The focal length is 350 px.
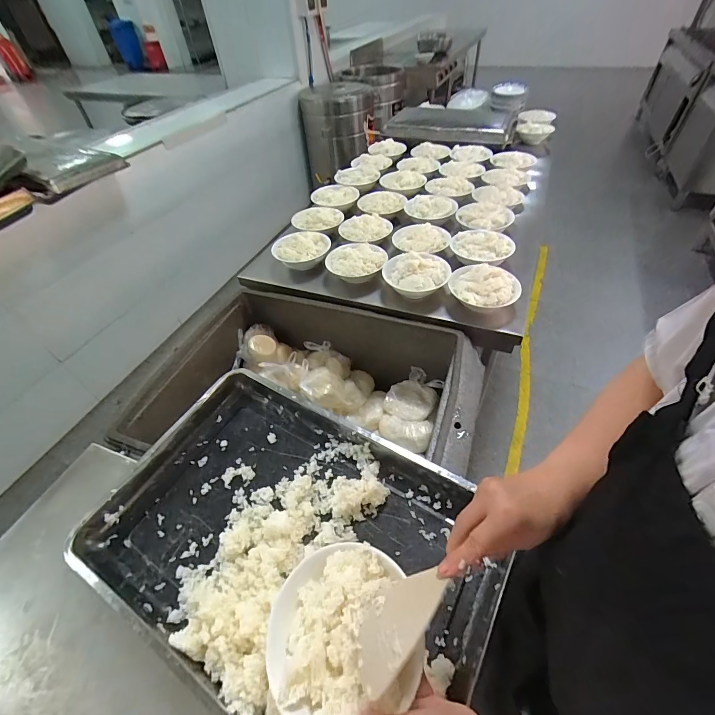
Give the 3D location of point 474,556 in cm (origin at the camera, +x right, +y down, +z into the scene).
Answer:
(11.3, 19.3, 34.3)

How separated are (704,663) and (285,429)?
23.21 inches

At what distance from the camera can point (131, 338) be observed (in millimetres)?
1988

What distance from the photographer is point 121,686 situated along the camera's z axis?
46.8 centimetres

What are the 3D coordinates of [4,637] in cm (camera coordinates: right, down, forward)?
(-50.7, 40.2, 50.9)

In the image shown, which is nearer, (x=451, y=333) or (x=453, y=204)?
(x=451, y=333)

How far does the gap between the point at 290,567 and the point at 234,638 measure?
0.338 ft

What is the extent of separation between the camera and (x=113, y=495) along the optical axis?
58.9 cm

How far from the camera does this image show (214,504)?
1.997 ft

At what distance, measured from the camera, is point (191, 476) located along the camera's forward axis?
640mm

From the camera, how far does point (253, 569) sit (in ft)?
1.688

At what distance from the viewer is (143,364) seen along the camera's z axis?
7.044 ft

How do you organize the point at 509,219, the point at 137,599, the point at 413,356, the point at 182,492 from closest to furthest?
1. the point at 137,599
2. the point at 182,492
3. the point at 413,356
4. the point at 509,219

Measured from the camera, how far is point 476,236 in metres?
1.026

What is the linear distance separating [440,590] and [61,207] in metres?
1.790

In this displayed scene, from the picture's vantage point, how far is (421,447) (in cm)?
88.9

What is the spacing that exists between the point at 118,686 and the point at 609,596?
0.600 m

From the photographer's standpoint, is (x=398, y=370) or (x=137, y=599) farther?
(x=398, y=370)

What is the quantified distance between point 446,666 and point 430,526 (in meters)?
0.166

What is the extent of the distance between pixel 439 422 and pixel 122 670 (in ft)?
2.004

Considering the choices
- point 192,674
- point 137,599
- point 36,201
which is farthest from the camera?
point 36,201

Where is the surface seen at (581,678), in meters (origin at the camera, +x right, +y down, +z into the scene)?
(0.159, 0.227, 0.251)

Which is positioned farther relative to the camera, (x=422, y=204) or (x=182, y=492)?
(x=422, y=204)
